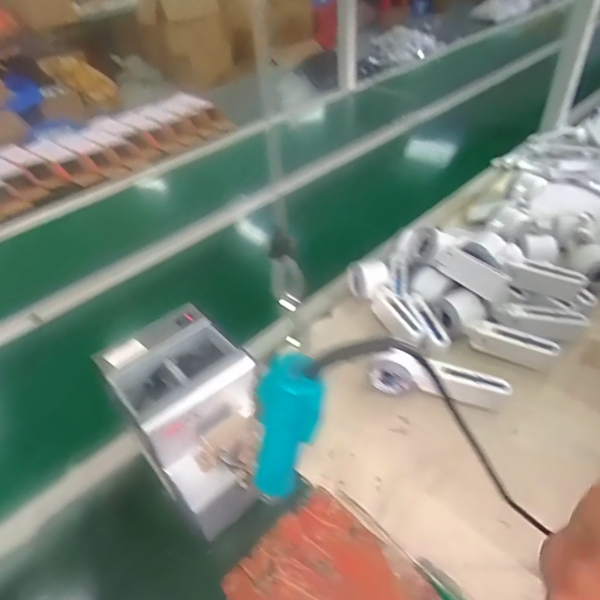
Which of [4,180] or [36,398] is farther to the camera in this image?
[36,398]

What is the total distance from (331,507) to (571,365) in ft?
1.242

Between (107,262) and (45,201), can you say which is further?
(107,262)

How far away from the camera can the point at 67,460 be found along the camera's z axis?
1.421 metres

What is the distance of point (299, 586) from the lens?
1.278 ft

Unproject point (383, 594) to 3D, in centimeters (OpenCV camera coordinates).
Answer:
(7.1, 25.0, 38.2)

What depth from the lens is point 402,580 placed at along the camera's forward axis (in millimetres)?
388

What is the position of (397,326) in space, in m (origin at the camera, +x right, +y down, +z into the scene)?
(0.137, 0.037, 0.628)

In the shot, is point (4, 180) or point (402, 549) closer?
point (402, 549)

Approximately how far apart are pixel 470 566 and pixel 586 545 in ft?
1.002

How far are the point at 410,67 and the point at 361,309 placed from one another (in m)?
1.519

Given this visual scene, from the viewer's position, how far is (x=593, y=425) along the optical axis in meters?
0.536

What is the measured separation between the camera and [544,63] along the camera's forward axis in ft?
5.818

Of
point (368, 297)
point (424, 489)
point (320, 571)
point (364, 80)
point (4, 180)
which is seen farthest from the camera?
point (364, 80)

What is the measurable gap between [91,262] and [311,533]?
1.253 m

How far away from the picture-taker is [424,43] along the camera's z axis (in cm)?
180.6

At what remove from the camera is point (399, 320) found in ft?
2.048

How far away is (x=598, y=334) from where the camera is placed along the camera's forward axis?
0.606m

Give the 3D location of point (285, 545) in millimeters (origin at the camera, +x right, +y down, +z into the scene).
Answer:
(-13, 227, 415)

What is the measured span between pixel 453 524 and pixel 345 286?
0.380 metres

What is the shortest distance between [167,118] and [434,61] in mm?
1181

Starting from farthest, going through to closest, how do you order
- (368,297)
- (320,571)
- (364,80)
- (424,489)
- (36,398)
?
(364,80) > (36,398) > (368,297) > (424,489) > (320,571)

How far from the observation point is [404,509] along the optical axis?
46.8cm
